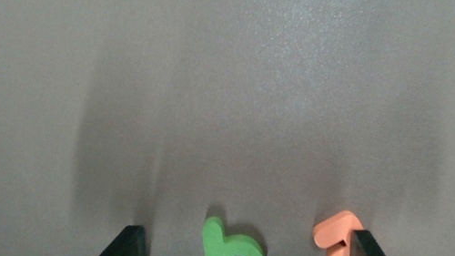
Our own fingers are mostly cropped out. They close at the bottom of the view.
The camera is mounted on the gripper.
> whats the distance gripper tips -> the small green letter at pixel 220,249
(Unit: centimetres)
approx. 2.4cm
